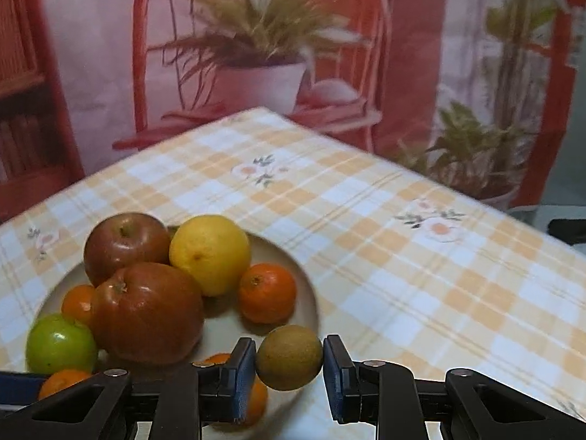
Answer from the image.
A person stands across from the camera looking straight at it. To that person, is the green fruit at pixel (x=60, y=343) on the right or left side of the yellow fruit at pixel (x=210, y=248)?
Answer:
right
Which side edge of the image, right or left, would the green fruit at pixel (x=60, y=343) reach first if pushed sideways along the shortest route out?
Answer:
left
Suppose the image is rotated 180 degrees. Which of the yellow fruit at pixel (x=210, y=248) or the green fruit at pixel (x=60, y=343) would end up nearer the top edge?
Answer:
the green fruit
